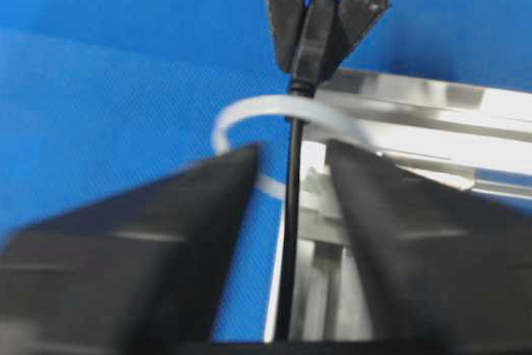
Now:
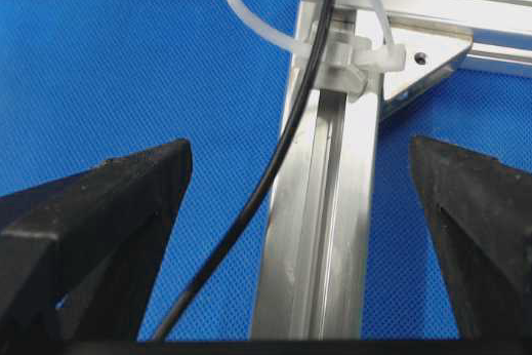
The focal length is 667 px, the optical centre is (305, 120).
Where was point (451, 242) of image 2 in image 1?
on the gripper
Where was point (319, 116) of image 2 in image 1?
[315, 266]
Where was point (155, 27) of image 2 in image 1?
[141, 156]
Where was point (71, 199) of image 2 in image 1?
on the gripper
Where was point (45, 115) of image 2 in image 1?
hidden
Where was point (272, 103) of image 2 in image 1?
[263, 241]
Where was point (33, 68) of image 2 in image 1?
[9, 203]
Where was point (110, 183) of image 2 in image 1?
on the gripper
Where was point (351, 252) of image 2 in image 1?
out of view
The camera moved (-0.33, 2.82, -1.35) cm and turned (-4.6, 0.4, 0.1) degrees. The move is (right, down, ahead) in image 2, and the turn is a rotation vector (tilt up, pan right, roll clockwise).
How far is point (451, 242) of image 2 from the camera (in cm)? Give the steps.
Match in image 1: it moves with the camera, so can't triangulate
Depth ~ 13.4 cm
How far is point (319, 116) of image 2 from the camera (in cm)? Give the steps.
Match in image 1: (315, 266)
Lens distortion: small
Without the rotation = (315, 266) rotated by (4.6, -0.4, -0.1) degrees = (310, 211)
Disparity in y = 211 - 116 = 95 px
Pixels from centre = 211 - 120 = 91 px
Depth = (focal length * move down - pixels from centre * move ahead) / disparity = (667 * 2.82 - 91 * (-1.35)) / 95 = (1880.94 - (-122.85)) / 95 = 2003.79 / 95 = 21.1 cm
